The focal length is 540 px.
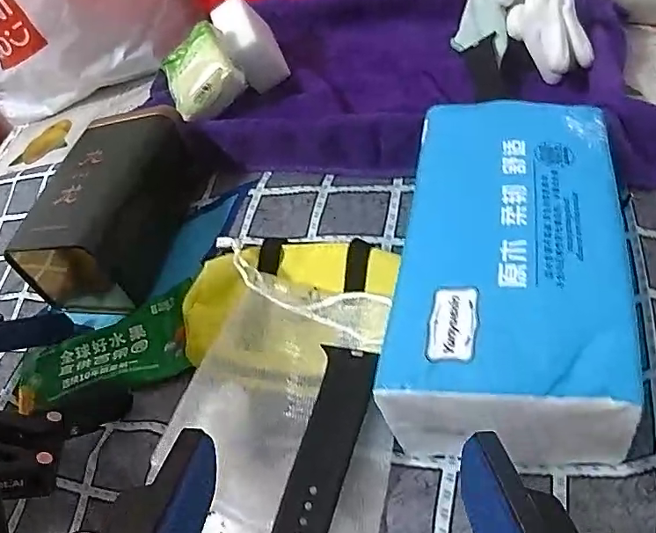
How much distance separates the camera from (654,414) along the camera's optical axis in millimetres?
178

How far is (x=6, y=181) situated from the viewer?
42.9 cm

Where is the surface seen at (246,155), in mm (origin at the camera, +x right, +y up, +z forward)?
(-52, 72, 343)

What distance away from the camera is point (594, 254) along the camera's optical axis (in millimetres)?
173

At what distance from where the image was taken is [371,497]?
191mm

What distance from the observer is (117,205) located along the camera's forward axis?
282 mm

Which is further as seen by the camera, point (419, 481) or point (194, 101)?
point (194, 101)

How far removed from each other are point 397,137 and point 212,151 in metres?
0.128

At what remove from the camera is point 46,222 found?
0.282 meters

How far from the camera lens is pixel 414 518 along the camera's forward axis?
0.606 feet

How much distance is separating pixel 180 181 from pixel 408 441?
222mm

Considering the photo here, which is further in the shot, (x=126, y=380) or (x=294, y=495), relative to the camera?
(x=126, y=380)

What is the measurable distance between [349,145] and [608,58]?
17.6 cm

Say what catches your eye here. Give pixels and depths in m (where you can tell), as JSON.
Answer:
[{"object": "blue tissue pack", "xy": [512, 278], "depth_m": 0.176}, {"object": "white sponge block", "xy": [252, 44], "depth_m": 0.377}, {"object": "small green tissue pack", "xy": [200, 75], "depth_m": 0.351}, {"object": "white glove", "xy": [549, 22], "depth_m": 0.304}, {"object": "pale green cloth", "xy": [481, 13], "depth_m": 0.337}, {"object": "clear mesh drawstring bag", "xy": [274, 373]}]

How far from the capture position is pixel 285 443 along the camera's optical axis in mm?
202

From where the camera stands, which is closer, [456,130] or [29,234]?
[456,130]

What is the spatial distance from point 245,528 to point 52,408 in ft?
0.364

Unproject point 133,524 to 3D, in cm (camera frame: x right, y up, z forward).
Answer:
(-3.3, -4.3, 8.0)
